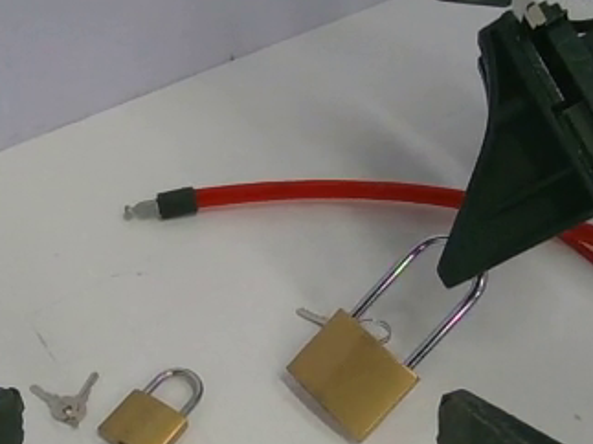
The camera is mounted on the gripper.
Guess how far the surface at x=217, y=145 is from the lens. Answer: Roughly 546 mm
How far does the surface at x=272, y=66 lie from the point of view of this shot? Answer: Roughly 623 mm
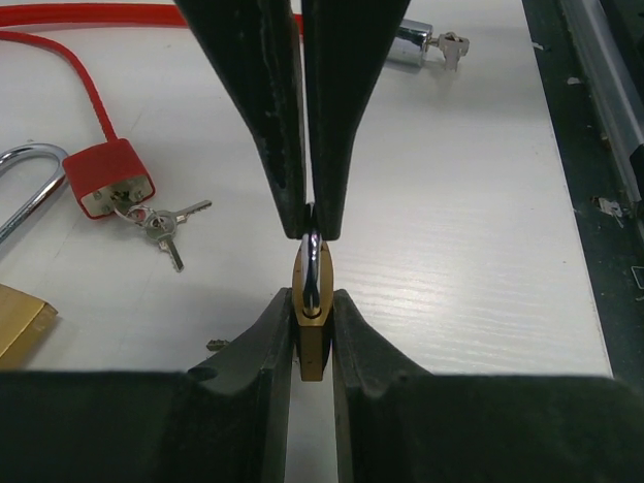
Guess how far the surface at x=575, y=189 is from the lens. Answer: Roughly 223 mm
How far does the surface at x=560, y=140 lie from the point of view of this shot? Answer: Roughly 245 mm
